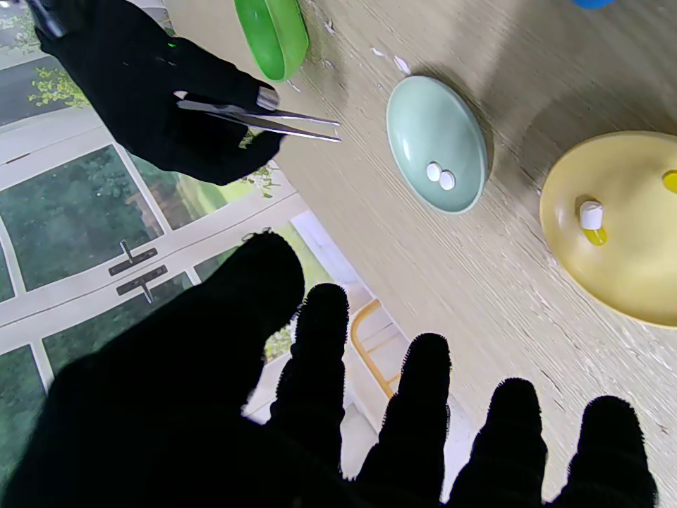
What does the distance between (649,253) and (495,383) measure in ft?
0.652

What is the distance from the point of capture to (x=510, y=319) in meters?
0.277

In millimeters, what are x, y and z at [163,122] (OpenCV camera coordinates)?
(-105, -79, 236)

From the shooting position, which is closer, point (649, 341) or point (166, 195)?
point (649, 341)

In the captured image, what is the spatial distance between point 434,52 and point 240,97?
0.117 m

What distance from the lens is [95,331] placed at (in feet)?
2.061

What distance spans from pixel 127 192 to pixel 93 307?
214mm

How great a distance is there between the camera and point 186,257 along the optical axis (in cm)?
68.8

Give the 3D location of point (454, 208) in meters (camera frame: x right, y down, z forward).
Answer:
(0.081, -0.032, 0.263)

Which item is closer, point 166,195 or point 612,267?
point 612,267

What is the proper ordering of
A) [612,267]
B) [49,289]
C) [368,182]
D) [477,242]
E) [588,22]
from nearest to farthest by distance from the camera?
[588,22] → [612,267] → [477,242] → [368,182] → [49,289]

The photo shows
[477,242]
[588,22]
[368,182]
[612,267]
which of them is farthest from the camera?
[368,182]

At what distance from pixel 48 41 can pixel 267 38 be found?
0.672 feet

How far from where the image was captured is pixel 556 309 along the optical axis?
0.774ft

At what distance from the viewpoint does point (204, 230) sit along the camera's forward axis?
2.321ft

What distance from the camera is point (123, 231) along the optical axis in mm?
692

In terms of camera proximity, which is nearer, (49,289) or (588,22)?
(588,22)

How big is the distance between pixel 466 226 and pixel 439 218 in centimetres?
2.5

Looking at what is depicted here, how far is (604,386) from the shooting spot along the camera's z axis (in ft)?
0.761

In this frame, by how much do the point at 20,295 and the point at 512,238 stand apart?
739mm

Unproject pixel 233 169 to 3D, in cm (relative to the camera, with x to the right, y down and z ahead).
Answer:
(-7.1, -5.7, 26.6)

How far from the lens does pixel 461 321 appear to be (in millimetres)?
334

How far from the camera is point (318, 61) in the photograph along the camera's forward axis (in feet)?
1.078
